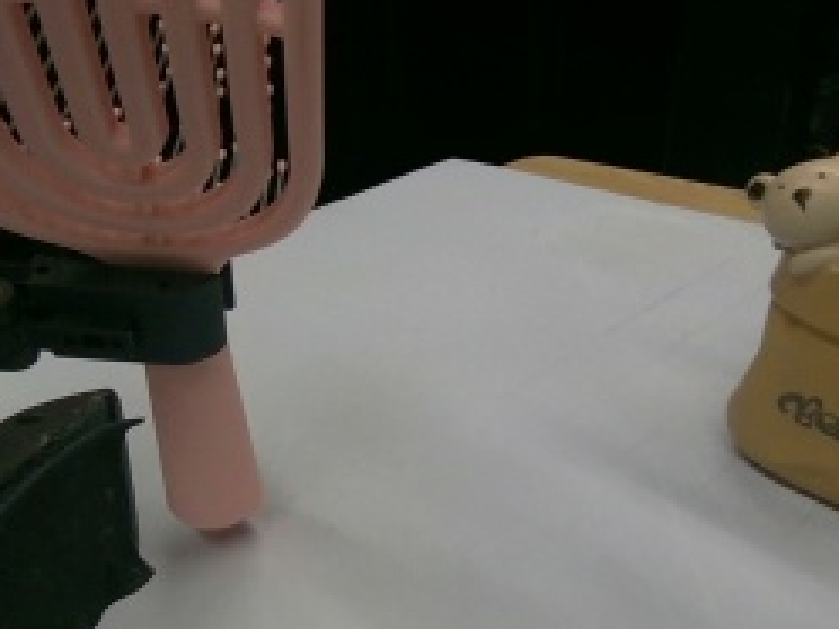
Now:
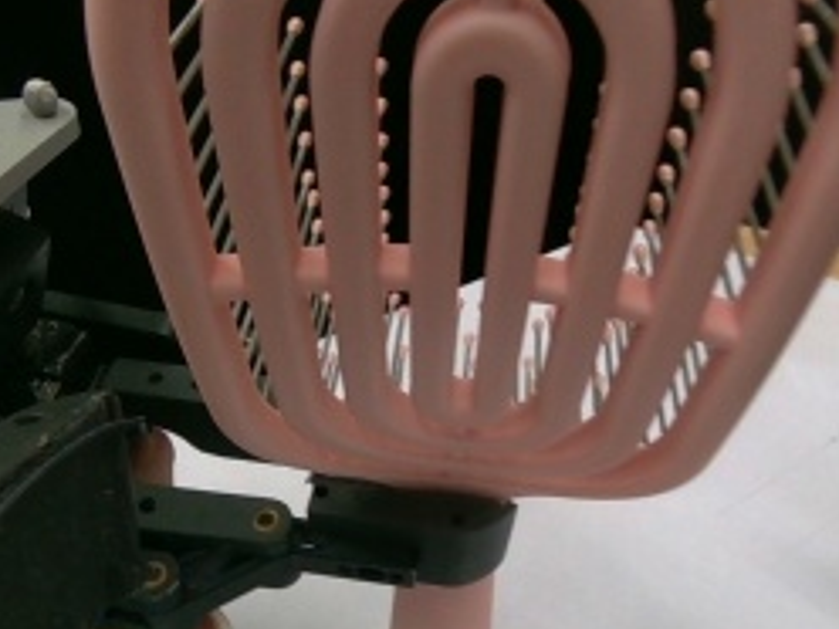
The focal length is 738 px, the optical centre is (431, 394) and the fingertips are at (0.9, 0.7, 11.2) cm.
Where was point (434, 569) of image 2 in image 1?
[154, 339]
